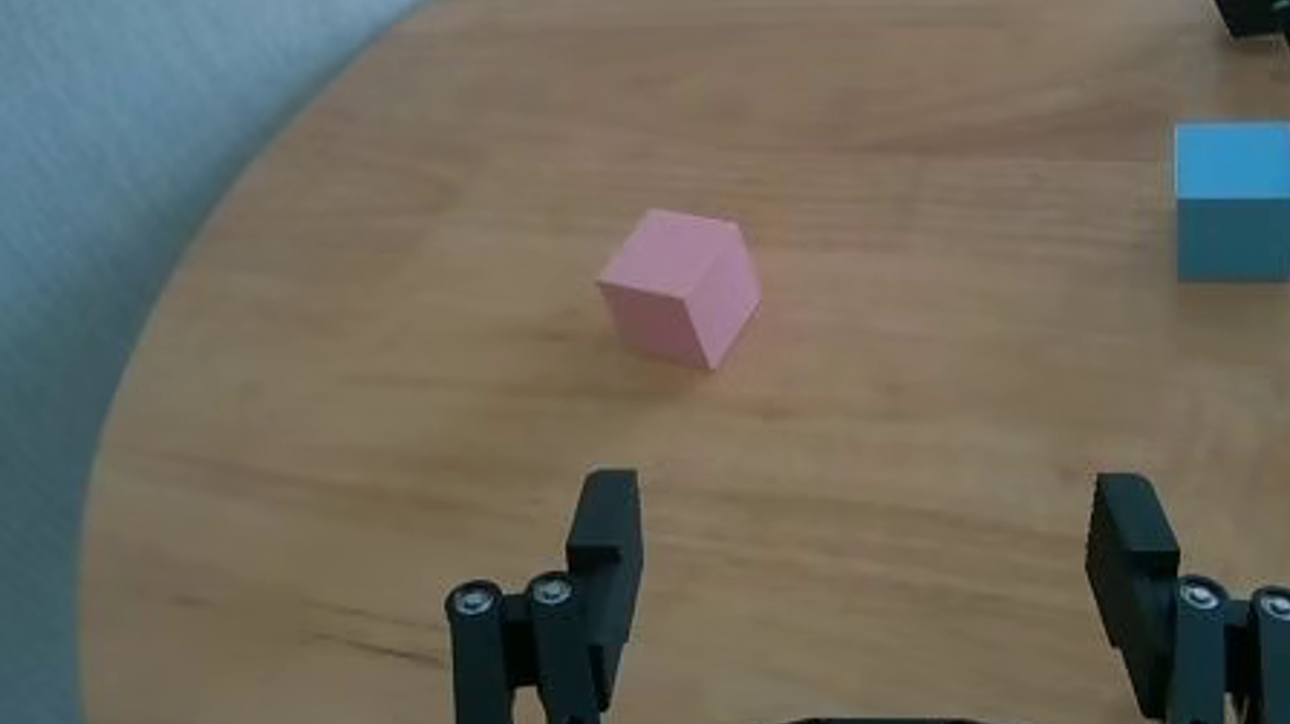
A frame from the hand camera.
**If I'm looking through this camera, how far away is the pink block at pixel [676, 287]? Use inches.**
It's 11.9 inches away.

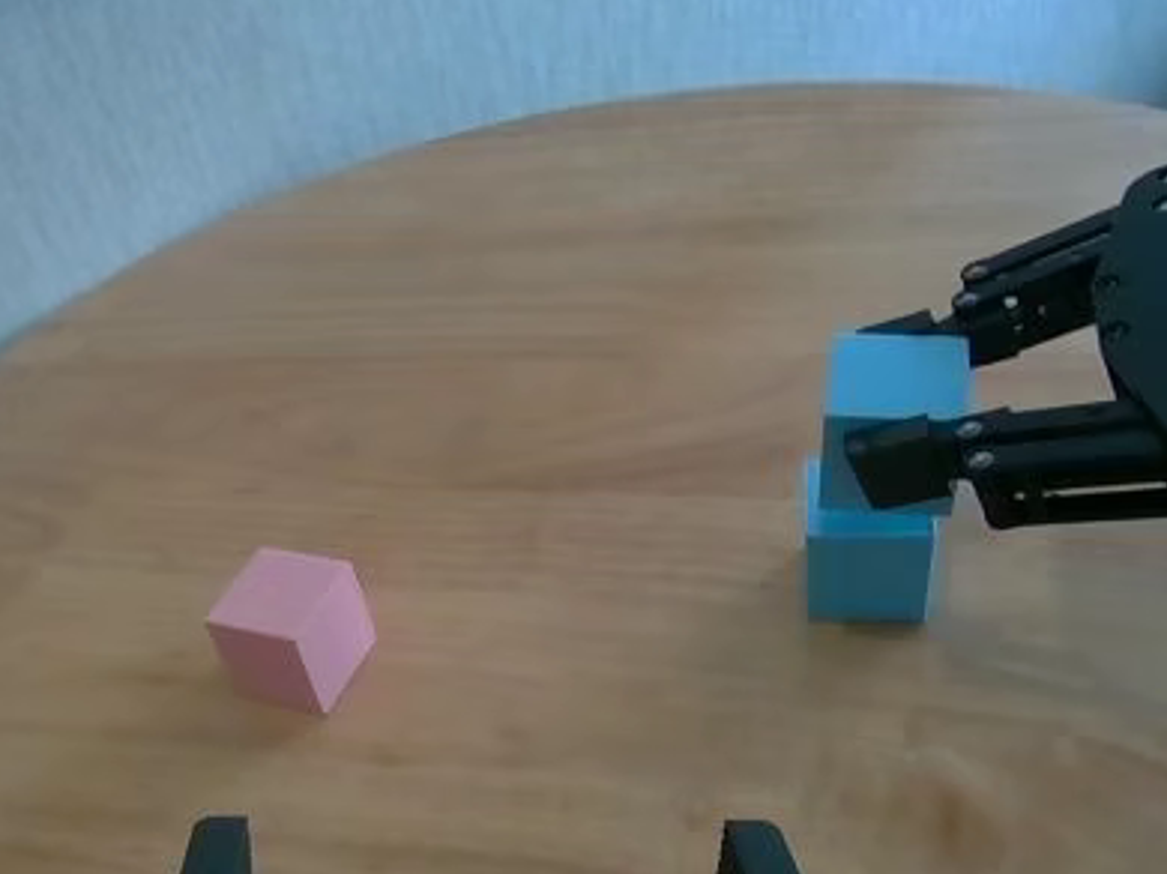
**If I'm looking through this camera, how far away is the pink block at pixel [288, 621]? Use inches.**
It's 12.0 inches away.

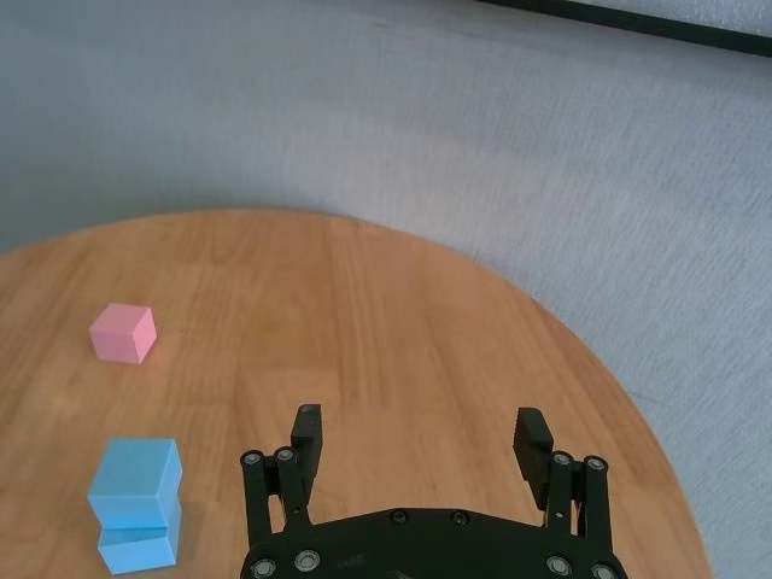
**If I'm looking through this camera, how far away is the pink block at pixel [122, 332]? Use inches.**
It's 12.9 inches away.

